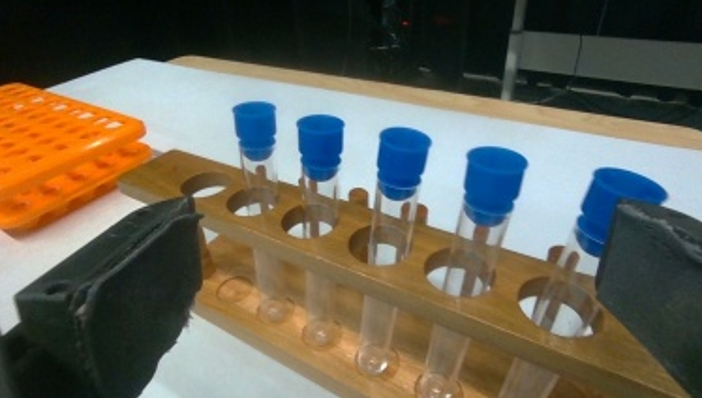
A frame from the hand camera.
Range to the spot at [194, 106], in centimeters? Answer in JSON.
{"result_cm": 49.8}

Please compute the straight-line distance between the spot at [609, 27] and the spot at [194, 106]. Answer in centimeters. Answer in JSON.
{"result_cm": 178.8}

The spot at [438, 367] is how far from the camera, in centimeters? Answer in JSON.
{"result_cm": 15.5}

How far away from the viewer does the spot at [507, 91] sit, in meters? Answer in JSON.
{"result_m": 1.657}

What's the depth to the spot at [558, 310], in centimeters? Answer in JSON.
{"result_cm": 11.4}

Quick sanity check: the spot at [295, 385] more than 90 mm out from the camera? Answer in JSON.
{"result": true}

